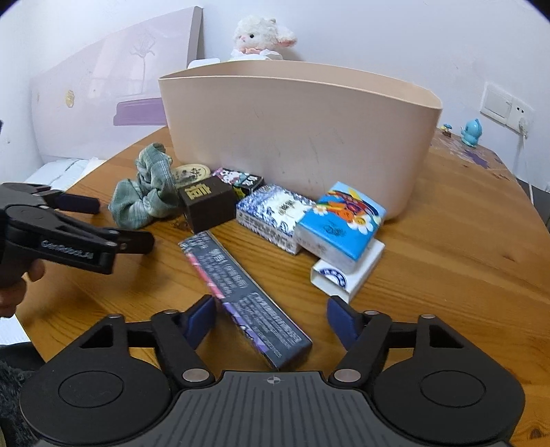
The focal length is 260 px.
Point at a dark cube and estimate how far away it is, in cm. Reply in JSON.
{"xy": [209, 200], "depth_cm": 20.8}
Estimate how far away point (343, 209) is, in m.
0.182
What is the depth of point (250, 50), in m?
0.474
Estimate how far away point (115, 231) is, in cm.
16.0
